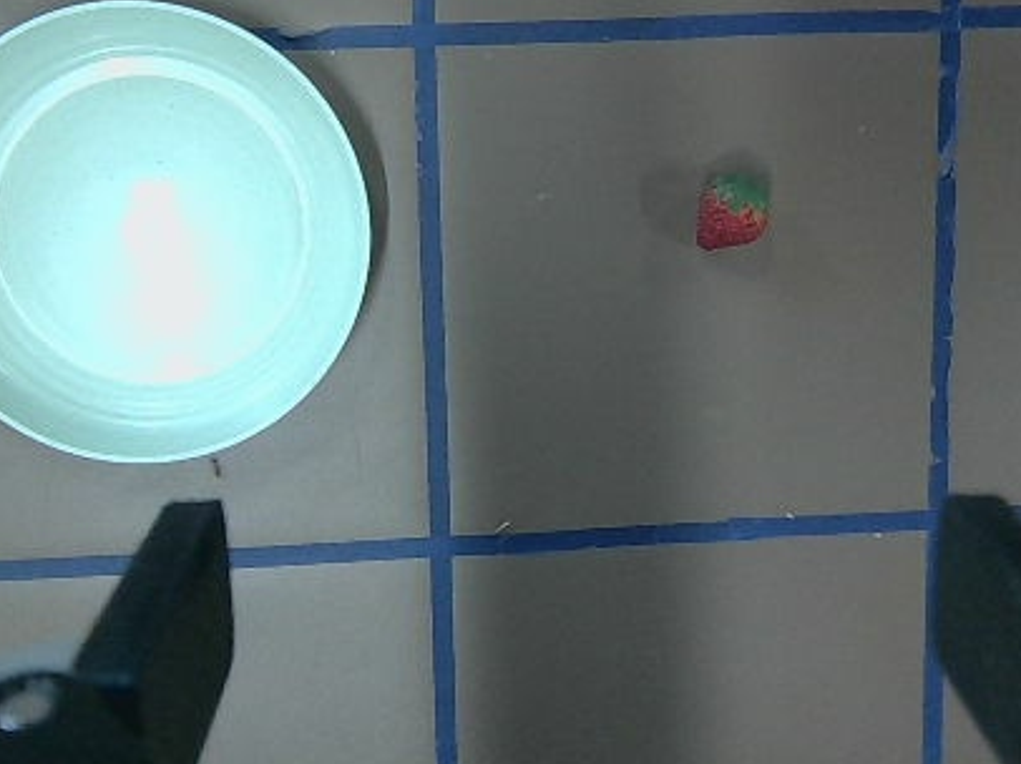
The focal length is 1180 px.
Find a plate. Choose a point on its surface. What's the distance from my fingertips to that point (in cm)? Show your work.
Where the fingertips would meet: pixel (579, 522), depth: about 15.9 cm
Plate: pixel (137, 232), depth: about 51.4 cm
Forward = object depth - fingertip depth = 51.4 - 15.9 = 35.5 cm
Right of the fingertips: about -16.8 cm
Down from the fingertips: about -4.1 cm
Total distance = sqrt(forward^2 + right^2 + down^2) = sqrt(35.5^2 + (-16.8)^2 + (-4.1)^2) = 39.5 cm
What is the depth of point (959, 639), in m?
0.136
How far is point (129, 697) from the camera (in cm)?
10.8
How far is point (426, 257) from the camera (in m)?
0.530
